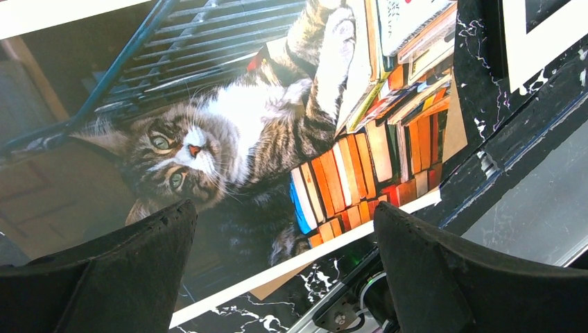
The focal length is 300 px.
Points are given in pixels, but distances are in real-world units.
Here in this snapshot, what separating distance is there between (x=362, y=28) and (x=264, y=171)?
143 millimetres

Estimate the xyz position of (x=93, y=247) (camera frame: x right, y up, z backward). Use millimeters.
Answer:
(-57, -23, -86)

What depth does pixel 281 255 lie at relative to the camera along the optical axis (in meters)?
0.33

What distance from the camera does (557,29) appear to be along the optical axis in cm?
30.1

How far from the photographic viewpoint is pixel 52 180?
8.20 inches

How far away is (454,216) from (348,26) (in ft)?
1.03

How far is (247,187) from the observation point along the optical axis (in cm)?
26.9

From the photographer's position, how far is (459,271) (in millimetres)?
76

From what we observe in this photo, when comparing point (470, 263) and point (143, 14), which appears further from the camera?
point (143, 14)

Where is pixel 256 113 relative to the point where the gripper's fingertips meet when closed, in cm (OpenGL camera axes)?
(-2.3, 6.2, -9.0)

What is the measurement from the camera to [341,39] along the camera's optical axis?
0.776 feet

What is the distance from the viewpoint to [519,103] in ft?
1.16

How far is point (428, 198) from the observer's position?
0.37 meters

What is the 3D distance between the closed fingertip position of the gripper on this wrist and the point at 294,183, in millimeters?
137

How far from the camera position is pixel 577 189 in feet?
1.72

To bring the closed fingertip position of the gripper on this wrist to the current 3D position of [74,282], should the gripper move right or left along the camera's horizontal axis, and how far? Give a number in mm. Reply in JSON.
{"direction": "left", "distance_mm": 45}

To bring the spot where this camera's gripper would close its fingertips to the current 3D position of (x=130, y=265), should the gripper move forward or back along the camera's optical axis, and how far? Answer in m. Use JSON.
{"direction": "back", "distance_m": 0.061}

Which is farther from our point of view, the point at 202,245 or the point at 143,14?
the point at 202,245

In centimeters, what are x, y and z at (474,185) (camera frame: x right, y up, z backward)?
(25.1, -2.2, -40.1)

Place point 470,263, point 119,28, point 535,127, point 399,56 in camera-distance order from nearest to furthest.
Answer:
point 470,263
point 119,28
point 399,56
point 535,127

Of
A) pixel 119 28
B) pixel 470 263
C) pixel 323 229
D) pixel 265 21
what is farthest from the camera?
pixel 323 229

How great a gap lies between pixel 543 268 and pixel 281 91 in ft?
0.66

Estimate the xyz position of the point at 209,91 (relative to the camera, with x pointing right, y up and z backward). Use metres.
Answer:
(-0.058, 0.057, -0.218)

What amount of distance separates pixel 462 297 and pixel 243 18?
7.94 inches

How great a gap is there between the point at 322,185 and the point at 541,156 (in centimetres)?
35.6

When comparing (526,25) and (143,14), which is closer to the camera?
(143,14)
